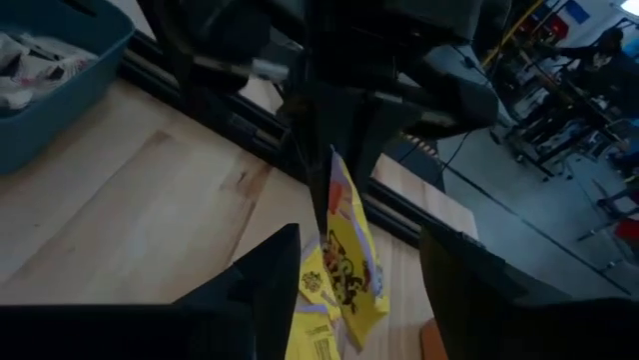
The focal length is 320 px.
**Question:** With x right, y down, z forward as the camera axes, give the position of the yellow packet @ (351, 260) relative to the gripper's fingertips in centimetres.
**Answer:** [0.2, 1.5, 3.1]

